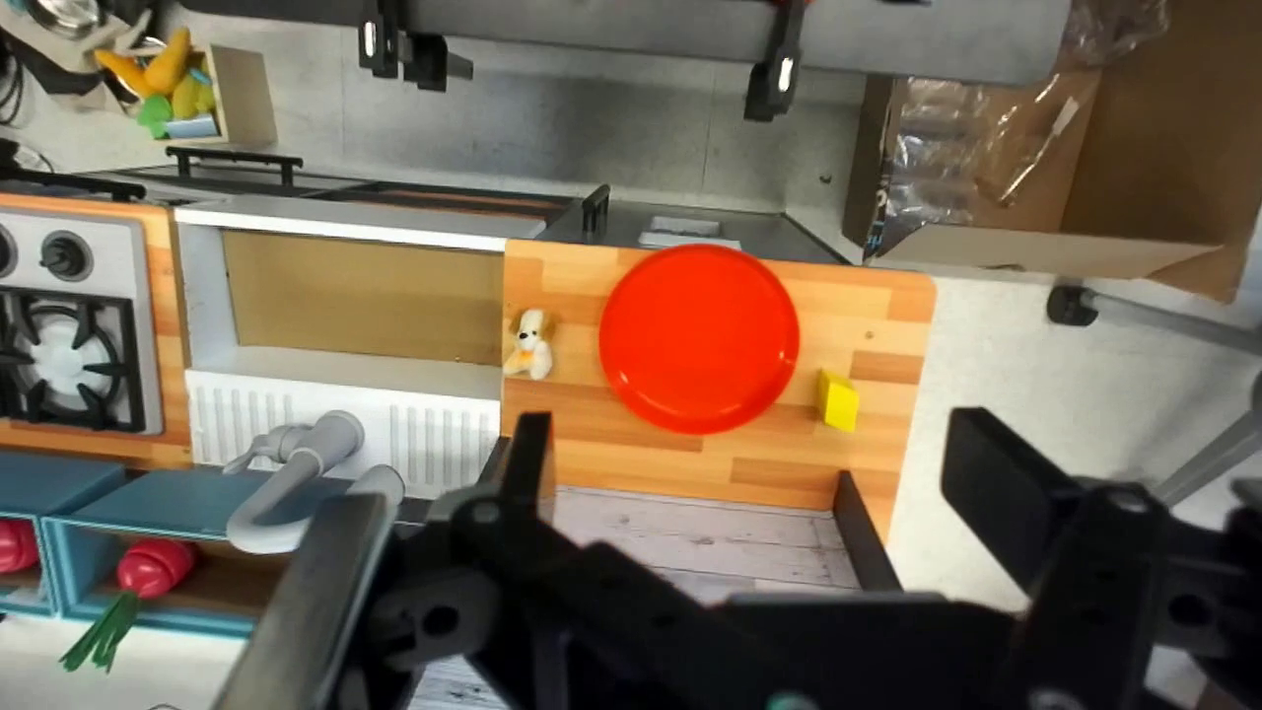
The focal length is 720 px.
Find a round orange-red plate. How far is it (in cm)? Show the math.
Location: (699, 340)
Edges: (597, 339), (800, 339)
Span in the image = 800 - 597 = 203 px
Real span ≈ 18.4 cm
Distance from the camera = focal length · real span / span in the image = 720 · 18.4 / 203 = 65.3 cm
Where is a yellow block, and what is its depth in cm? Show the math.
Location: (838, 400)
Edges: (836, 428), (839, 375)
Span in the image = √((839 - 836)² + (428 - 375)²) = 53 px
Real span ≈ 4.7 cm
Distance from the camera = focal length · real span / span in the image = 720 · 4.7 / 53 = 63.8 cm
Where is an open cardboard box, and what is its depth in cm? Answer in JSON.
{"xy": [1174, 129], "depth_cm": 94.2}
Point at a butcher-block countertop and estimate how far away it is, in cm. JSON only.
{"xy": [611, 454], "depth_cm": 73.0}
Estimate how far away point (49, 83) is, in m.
1.246
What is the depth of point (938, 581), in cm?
141.4
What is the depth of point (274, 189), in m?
1.018
